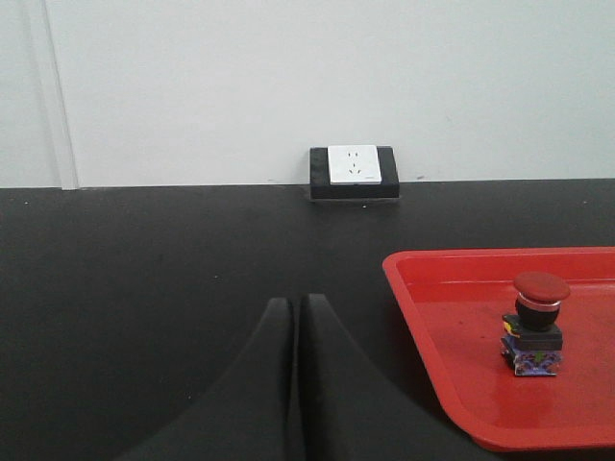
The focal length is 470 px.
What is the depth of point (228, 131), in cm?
83.9
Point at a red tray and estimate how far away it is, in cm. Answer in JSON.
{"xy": [454, 293], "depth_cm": 49.4}
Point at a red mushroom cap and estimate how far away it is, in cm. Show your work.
Pixel: (543, 287)
Endpoints: (515, 287), (568, 287)
Size in the image = 568 - 515 = 53 px
Real size ≈ 3.8 cm
Distance from the camera = focal length * real size / size in the image = 470 * 3.8 / 53 = 33.7 cm
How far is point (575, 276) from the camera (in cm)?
51.7
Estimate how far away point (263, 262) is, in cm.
57.8
